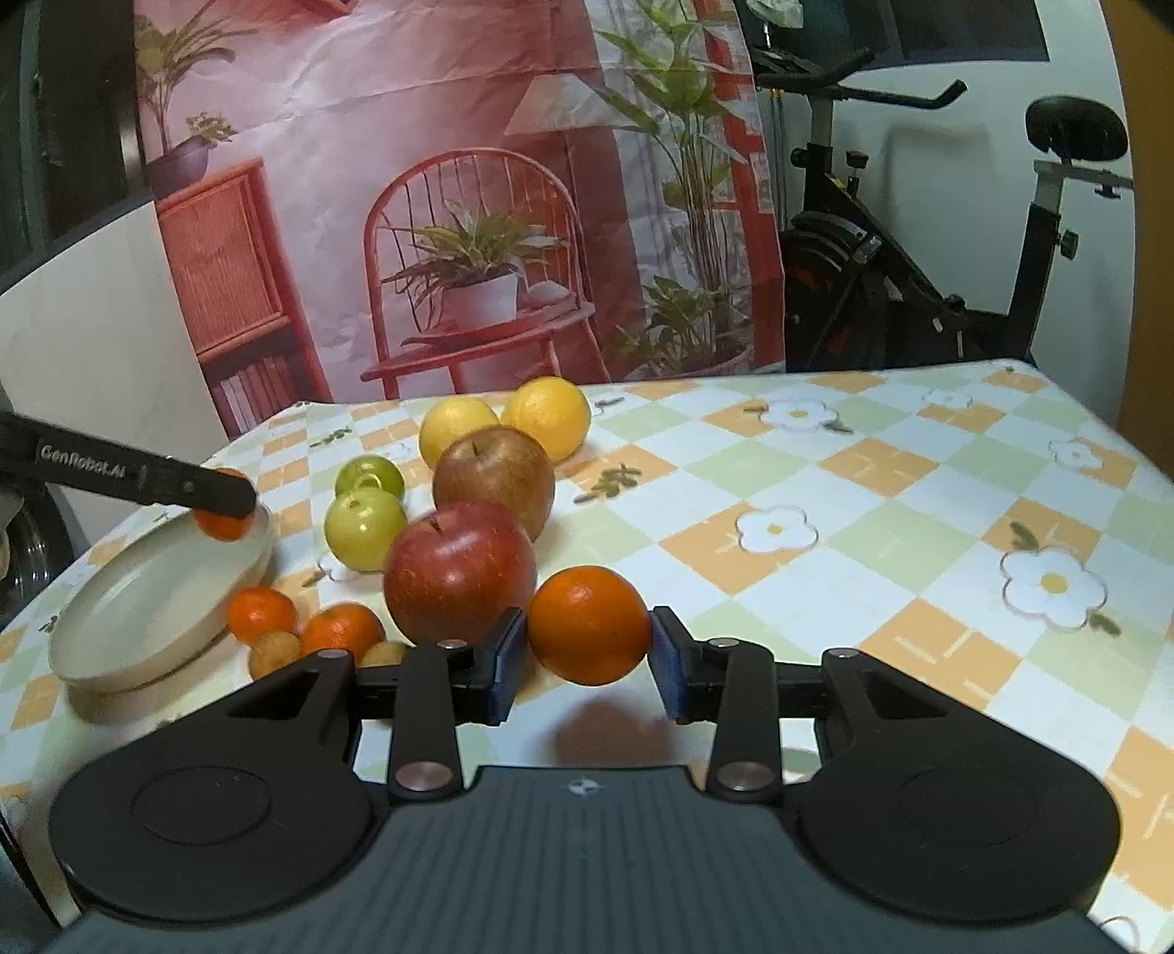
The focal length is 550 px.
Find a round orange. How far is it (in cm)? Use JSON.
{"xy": [588, 624], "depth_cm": 12.9}
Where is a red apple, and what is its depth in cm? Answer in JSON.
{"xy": [458, 564], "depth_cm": 18.9}
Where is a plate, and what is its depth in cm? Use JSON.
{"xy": [152, 607], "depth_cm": 28.6}
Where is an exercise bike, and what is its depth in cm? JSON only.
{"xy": [862, 306], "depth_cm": 112.1}
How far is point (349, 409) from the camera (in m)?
0.608
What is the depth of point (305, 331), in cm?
83.2
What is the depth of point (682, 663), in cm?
10.2
